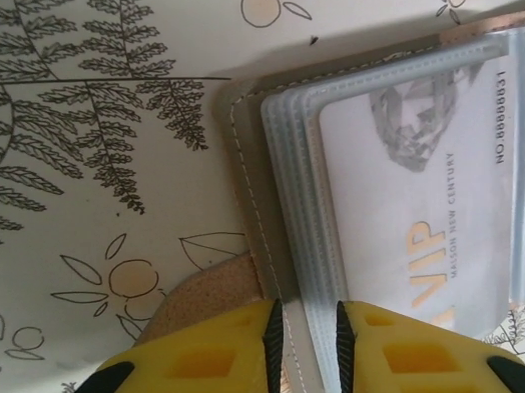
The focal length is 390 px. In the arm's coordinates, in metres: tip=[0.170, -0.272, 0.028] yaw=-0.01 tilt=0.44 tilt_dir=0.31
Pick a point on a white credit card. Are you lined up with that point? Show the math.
White credit card: pixel (418, 150)
Spot straight below the gripper: (296, 298)
Offset right in the image ≈ 0.030 m
Offset up in the image ≈ 0.037 m
Image right, in the arm's axes = (cos(yaw), sin(yaw)) = (cos(-0.01), sin(-0.01)) = (1.000, -0.010)
Image up, in the arm's axes = (-sin(yaw), cos(yaw)) = (0.010, 1.000)
Move = offset right × image right + offset up × image up = 0.030 × (1.000, -0.010) + 0.037 × (0.010, 1.000) = (0.030, 0.037) m
Target = tip + move = (0.170, -0.272) + (0.030, 0.037) = (0.200, -0.235) m
Length of the move = √(0.030² + 0.037²) = 0.048 m
Lined up (within 0.02 m)? 0.048 ≥ 0.02, so no
